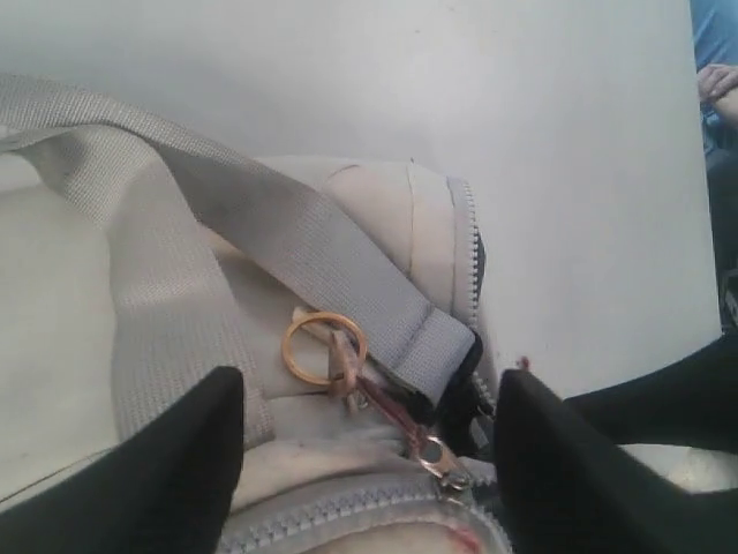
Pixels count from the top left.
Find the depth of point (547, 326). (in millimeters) 384 millimeters
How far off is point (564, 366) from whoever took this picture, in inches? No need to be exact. 16 inches
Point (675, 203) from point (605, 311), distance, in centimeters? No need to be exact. 12 centimeters
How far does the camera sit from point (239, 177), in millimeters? 216 millimeters
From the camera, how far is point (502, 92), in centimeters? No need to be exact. 34 centimeters
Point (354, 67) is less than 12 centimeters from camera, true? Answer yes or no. no
